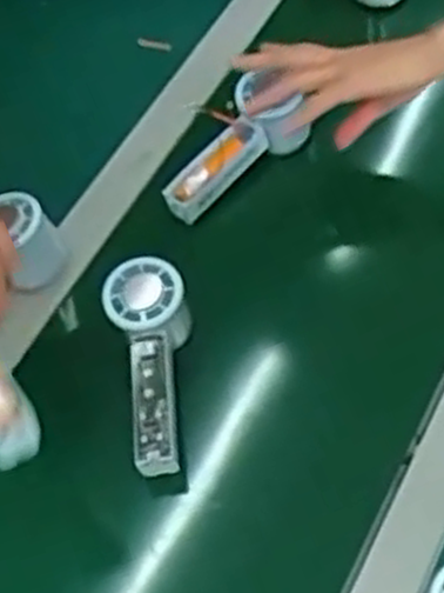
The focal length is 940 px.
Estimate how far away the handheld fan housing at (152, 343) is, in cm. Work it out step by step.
Edge pixels: (137, 258), (178, 472)
Physical size ≈ 15.7 cm
Apparent size = √((178 − 137)² + (472 − 258)²) = 218 px
Depth = focal length × physical size ÷ apparent size = 940 × 15.7 ÷ 218 = 67.7 cm
